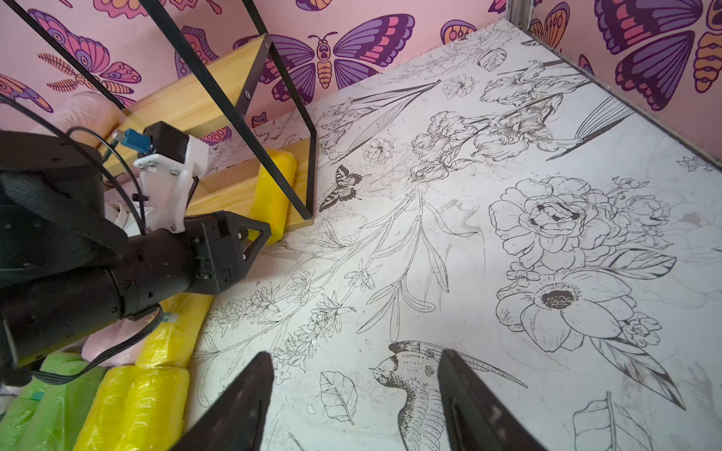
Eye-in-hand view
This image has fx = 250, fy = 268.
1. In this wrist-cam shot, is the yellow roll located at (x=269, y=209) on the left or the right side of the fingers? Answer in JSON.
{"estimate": "left"}
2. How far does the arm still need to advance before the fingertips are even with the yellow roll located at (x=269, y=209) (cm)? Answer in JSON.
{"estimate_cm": 25.1}
